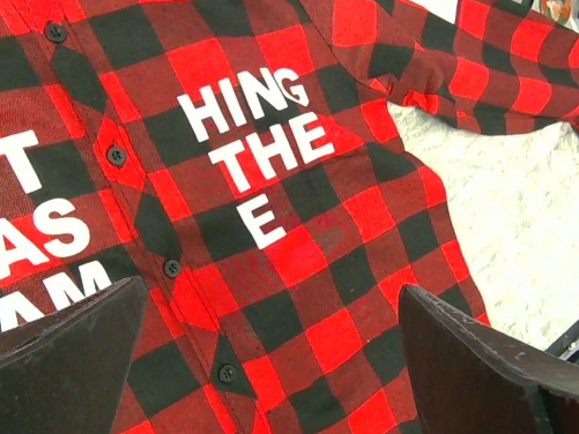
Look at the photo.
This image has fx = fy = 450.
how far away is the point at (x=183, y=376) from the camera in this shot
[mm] I'd estimate 301 millimetres.
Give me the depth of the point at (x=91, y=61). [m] The camera is 0.304 metres from the point at (x=91, y=61).
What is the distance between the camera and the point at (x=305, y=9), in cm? About 37.2 centimetres from the camera.
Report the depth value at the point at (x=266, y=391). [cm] Roughly 32.3 centimetres from the viewpoint.
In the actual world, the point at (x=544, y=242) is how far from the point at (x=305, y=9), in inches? approx 13.2 inches
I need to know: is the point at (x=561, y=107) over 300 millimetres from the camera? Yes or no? Yes.
